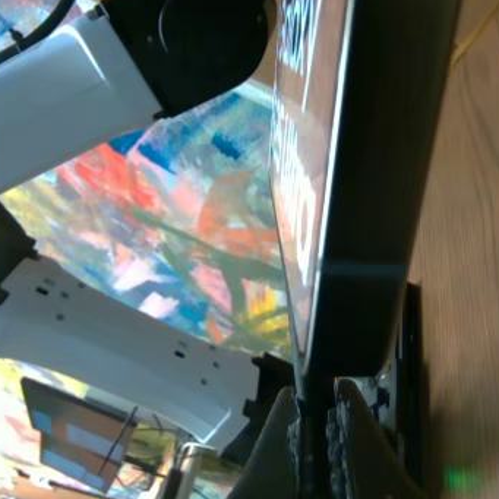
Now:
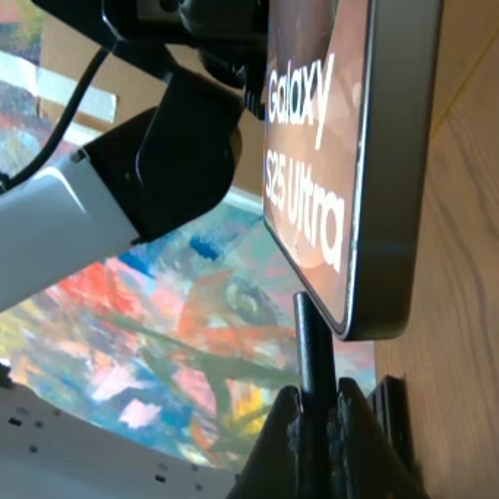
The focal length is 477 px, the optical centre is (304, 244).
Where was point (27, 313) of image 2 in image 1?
[50, 202]
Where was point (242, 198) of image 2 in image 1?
[266, 94]
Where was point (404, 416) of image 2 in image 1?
[417, 319]
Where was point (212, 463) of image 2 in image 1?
[226, 356]
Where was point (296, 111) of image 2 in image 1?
moved
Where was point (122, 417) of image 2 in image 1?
[141, 308]
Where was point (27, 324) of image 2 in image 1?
[50, 213]
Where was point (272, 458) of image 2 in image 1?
on the gripper
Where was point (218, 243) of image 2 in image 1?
[241, 142]
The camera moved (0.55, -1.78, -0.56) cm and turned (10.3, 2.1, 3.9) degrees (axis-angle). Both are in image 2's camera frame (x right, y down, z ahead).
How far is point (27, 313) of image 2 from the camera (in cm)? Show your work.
In image 1: (50, 202)
Lens distortion: small
Without the rotation = (50, 202) rotated by (-10.3, -2.1, -3.9) degrees = (27, 306)
Shift in y = 306 - 313 = -7 px, too small to triangulate
Depth ≈ 107.6 cm
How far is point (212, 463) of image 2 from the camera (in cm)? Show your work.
In image 1: (226, 356)
Lens distortion: small
Without the rotation = (226, 356) rotated by (-10.3, -2.1, -3.9) degrees = (214, 459)
Shift in y = 459 - 463 = -4 px, too small to triangulate
Depth ≈ 140.5 cm
